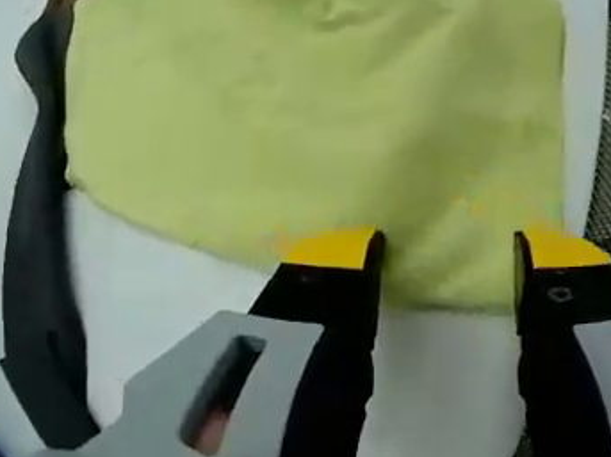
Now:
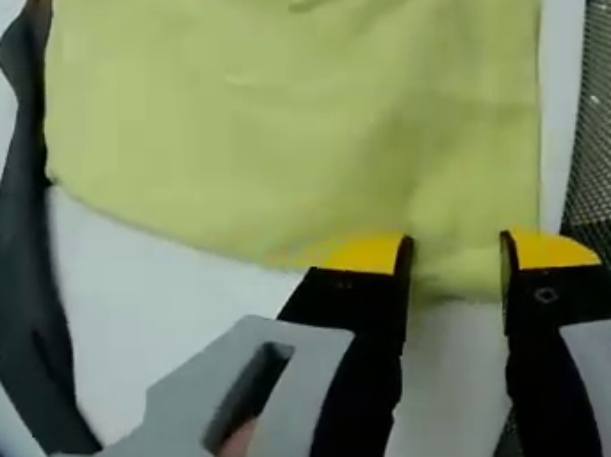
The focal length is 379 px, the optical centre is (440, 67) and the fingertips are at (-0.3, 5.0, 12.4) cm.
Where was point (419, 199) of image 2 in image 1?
[442, 212]
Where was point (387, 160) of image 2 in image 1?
[412, 176]
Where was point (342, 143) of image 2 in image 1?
[367, 157]
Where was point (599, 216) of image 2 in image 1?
out of view
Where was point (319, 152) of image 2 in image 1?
[345, 166]
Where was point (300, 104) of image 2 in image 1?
[327, 118]
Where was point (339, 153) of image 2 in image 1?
[364, 168]
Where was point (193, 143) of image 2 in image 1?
[216, 154]
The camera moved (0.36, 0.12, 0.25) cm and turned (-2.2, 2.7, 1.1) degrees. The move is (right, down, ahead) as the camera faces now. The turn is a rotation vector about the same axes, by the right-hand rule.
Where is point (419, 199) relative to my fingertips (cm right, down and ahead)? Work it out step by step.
Match in image 1: (442, 212)
Lens distortion: small
Without the rotation = (442, 212) rotated by (2.2, -2.7, -1.1) degrees = (427, 196)
Shift in x = 427 - 419 = 8 px, too small to triangulate
Estimated depth ≈ 12.9 cm
Right of the camera ≈ -0.7 cm
Down from the camera ≈ 4.7 cm
Offset = (right, down, depth) - fingertips = (-0.7, 4.7, 12.9) - (-0.3, 5.0, 12.4) = (-0.4, -0.3, 0.5) cm
Between the fingers? yes
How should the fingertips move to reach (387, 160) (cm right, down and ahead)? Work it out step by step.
Match in image 1: (412, 176)
Lens distortion: small
Without the rotation = (412, 176) rotated by (2.2, -2.7, -1.1) degrees = (396, 162)
Shift in x = 396 - 387 = 9 px, too small to triangulate
Estimated depth ≈ 13.7 cm
Right of the camera ≈ -2.0 cm
Down from the camera ≈ 3.5 cm
Offset = (right, down, depth) - fingertips = (-2.0, 3.5, 13.7) - (-0.3, 5.0, 12.4) = (-1.7, -1.5, 1.3) cm
Between the fingers? maybe
